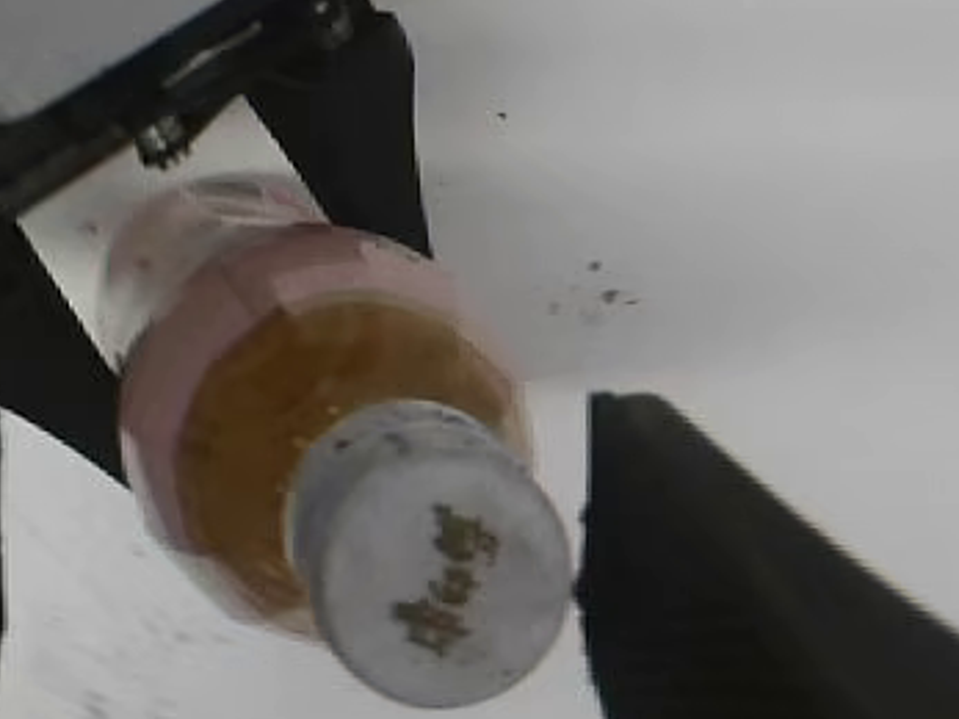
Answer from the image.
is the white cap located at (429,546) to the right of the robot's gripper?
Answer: Yes
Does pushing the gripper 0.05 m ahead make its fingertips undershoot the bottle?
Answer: No
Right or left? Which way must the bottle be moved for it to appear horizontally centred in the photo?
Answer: right
